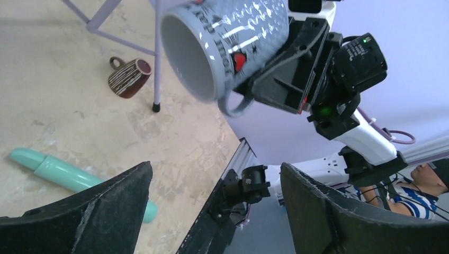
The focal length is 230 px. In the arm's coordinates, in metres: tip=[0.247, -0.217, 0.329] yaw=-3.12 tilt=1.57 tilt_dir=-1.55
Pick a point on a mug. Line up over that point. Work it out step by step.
Mug: pixel (126, 80)
Going straight down, the gripper lands at: (38, 248)
Offset right in the image ≈ -0.003 m
Offset up in the image ≈ 0.321 m
Image right, in the arm's axes = (cos(yaw), sin(yaw)) = (cos(-3.12), sin(-3.12)) = (-1.000, -0.022)
Image up, in the arm's axes = (-sin(yaw), cos(yaw)) = (0.022, -1.000)
Move = offset right × image right + offset up × image up = -0.003 × (-1.000, -0.022) + 0.321 × (0.022, -1.000) = (0.010, -0.321) m
New position = tip + move = (0.247, -0.217) + (0.010, -0.321) = (0.257, -0.538) m
Distance to move = √(0.010² + (-0.321)²) = 0.321 m
Lined up to begin with (within 0.02 m)? 0.321 ≥ 0.02, so no
